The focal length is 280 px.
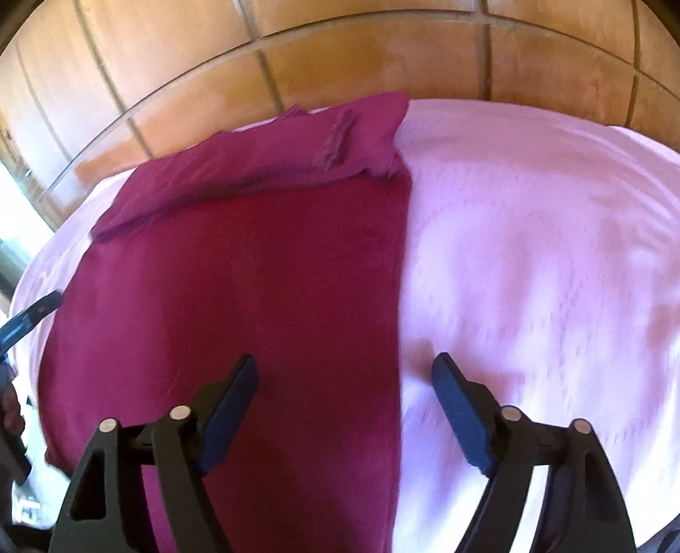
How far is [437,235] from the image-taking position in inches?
5.65

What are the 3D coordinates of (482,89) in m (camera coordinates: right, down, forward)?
(0.244, -0.325, 0.347)

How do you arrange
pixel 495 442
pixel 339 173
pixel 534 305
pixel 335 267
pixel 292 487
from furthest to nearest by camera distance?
pixel 339 173
pixel 335 267
pixel 534 305
pixel 292 487
pixel 495 442

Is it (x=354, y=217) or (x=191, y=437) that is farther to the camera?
(x=354, y=217)

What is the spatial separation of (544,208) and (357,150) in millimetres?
140

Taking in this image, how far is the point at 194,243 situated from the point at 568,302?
0.790ft

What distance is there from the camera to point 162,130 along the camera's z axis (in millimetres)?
473

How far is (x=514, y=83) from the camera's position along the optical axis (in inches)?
12.46

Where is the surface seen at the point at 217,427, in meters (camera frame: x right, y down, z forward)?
(-0.038, 0.046, 0.071)

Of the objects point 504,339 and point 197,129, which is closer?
point 504,339

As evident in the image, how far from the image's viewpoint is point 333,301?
132 millimetres

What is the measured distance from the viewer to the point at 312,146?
20.0 centimetres

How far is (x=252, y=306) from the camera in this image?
14.2cm

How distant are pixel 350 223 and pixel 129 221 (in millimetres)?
252

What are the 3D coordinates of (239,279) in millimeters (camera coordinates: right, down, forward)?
(-59, 1, 156)

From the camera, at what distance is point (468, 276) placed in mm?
123

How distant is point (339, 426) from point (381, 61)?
0.49m

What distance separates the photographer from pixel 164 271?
0.18 meters

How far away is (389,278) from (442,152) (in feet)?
0.49

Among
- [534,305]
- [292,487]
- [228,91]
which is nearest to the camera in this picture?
[292,487]

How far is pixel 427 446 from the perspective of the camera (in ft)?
0.28

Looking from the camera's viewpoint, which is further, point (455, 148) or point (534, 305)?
point (455, 148)

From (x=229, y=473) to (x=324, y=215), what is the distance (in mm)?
150
